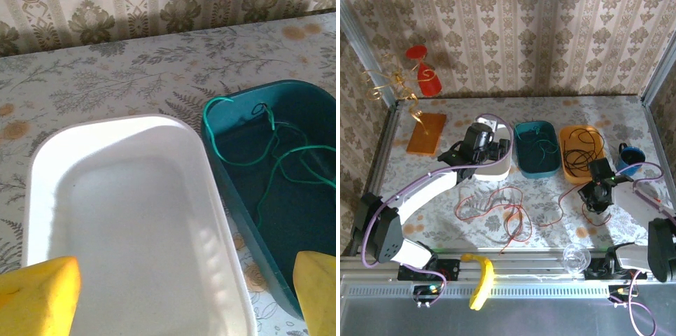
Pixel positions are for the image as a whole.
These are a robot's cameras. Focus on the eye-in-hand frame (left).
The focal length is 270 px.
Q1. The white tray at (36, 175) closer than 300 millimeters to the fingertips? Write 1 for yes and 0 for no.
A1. 1

